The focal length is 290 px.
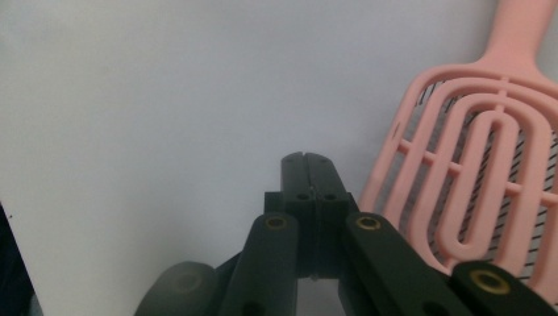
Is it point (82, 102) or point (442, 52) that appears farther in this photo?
point (82, 102)

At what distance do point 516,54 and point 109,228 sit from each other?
22.5 cm

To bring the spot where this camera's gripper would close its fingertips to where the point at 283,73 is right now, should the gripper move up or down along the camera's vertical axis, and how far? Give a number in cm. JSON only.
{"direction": "up", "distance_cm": 6.0}

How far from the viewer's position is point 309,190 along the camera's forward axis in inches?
3.41

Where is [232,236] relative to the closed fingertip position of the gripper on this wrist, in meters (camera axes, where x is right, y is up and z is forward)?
(-0.032, -0.034, 0.032)

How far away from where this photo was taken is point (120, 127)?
7.46 inches

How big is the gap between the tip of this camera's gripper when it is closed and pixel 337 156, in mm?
46

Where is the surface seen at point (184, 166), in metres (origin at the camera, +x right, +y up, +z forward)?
(-0.055, -0.005, 0.167)

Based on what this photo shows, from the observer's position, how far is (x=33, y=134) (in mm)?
203

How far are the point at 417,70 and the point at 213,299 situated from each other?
0.16 metres

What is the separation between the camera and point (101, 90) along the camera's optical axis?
0.681 feet

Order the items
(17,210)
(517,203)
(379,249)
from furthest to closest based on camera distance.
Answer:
1. (17,210)
2. (517,203)
3. (379,249)

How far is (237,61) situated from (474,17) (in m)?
0.15

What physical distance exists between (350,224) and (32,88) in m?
0.27

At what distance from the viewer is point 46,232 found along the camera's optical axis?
0.17 m

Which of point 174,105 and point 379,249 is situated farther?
point 174,105

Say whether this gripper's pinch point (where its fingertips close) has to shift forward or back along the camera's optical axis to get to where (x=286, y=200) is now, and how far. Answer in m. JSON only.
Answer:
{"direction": "back", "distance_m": 0.031}

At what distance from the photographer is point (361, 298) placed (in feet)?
0.21

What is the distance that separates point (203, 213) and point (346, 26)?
0.15m

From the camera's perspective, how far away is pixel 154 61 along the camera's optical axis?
0.21 m

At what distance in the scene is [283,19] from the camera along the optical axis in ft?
0.66

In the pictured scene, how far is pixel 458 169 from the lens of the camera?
0.373 feet

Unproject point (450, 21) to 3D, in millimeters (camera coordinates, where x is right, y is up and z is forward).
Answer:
(106, 83, 175)

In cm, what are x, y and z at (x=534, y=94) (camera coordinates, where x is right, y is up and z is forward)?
(10.6, 2.6, 11.7)

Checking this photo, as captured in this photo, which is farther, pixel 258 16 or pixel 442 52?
pixel 258 16

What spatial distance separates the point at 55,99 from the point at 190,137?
0.407ft

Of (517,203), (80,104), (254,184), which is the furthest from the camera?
(80,104)
